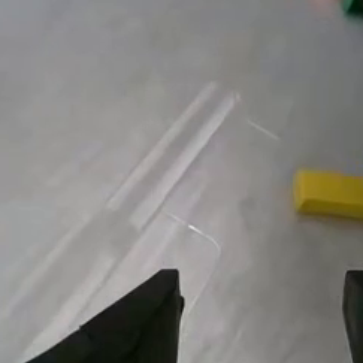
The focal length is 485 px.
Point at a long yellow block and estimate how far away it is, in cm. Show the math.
Position in the image: (350, 195)
Edges: (346, 219), (351, 176)
Span in the image = sqrt((351 - 346)^2 + (219 - 176)^2) = 43 px
Physical span: about 3.0 cm
Distance from the camera = focal length * physical span / span in the image = 485 * 3.0 / 43 = 33.8 cm
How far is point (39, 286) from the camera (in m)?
0.26
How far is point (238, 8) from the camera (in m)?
0.45
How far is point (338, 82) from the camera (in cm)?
41.7
